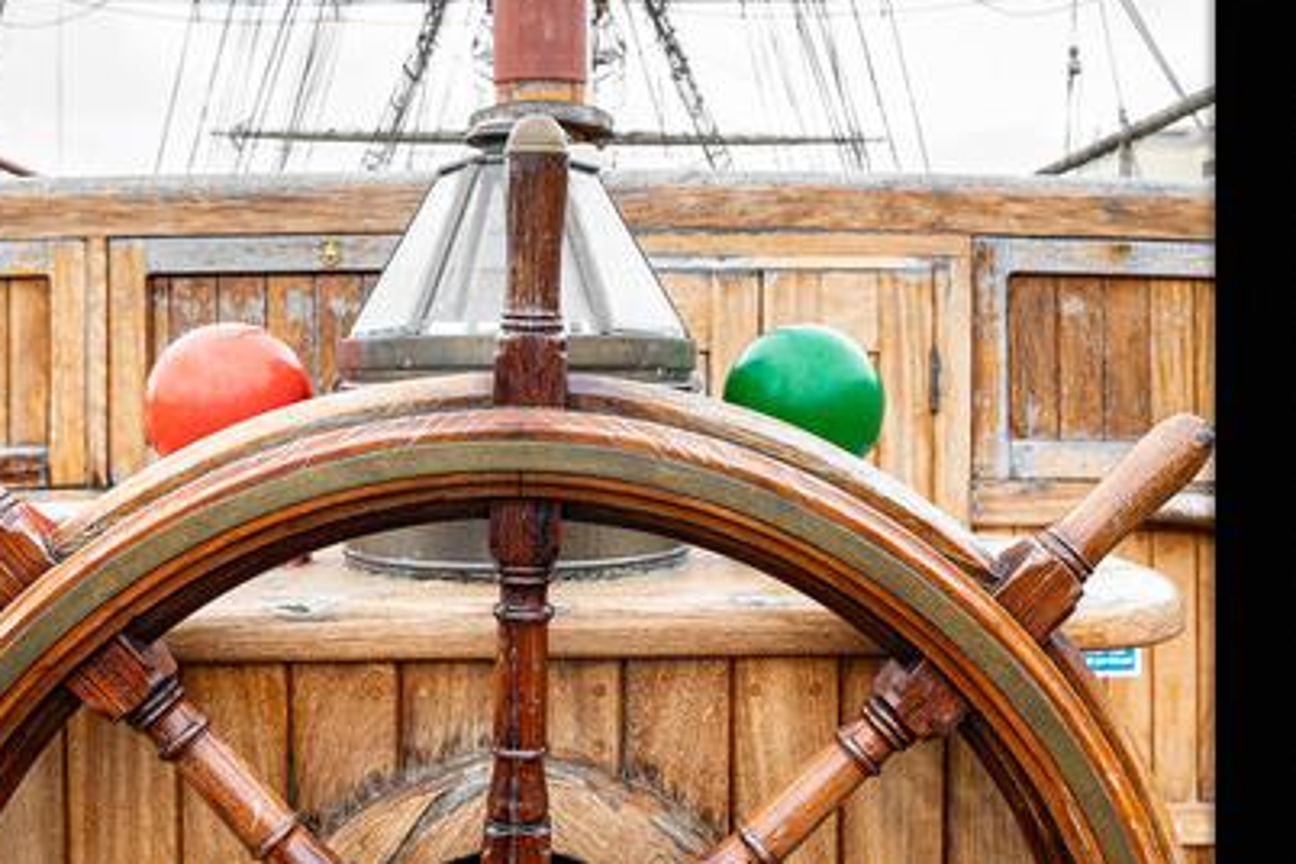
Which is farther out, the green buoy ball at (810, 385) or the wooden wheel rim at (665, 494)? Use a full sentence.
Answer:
For the green buoy ball at (810, 385) versus the wooden wheel rim at (665, 494), the deeper object is the green buoy ball.
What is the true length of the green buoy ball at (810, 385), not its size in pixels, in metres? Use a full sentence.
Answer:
The actual length of the green buoy ball at (810, 385) is close to 0.160 m.
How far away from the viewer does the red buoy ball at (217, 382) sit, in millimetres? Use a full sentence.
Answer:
The red buoy ball at (217, 382) lies at roughly 2069 mm from the camera.
